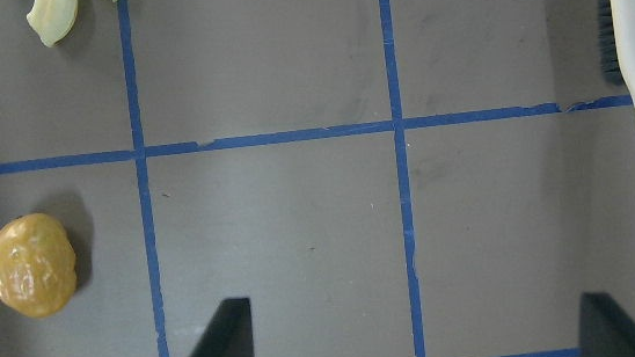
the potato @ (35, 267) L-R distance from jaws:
11.9 inches to the left.
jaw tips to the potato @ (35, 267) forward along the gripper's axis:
11.2 inches.
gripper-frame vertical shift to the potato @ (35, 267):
4.1 inches down.
